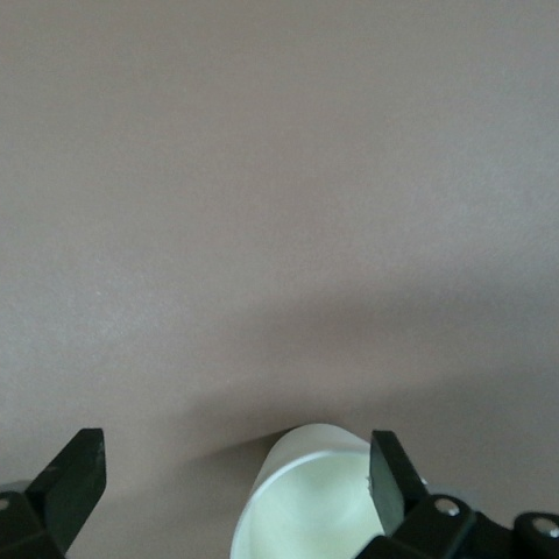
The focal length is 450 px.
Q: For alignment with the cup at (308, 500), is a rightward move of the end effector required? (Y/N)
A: Y.
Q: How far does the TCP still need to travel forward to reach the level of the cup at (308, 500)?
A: 6.1 cm.
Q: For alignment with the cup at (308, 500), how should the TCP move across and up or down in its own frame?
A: 3.2 cm to the right and 5.3 cm down.
